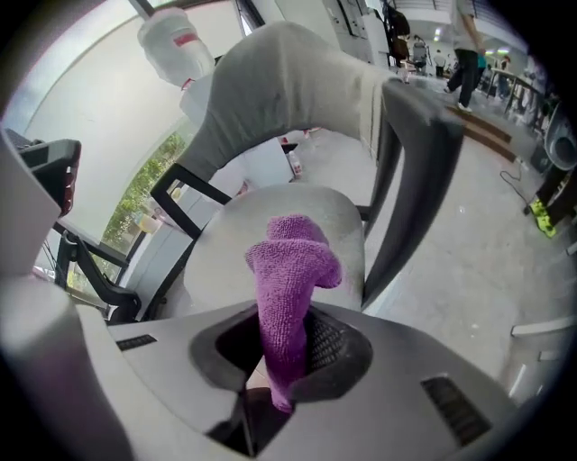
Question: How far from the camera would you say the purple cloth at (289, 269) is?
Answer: about 2.7 inches

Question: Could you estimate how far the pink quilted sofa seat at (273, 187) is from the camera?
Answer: I can't see the pink quilted sofa seat here.

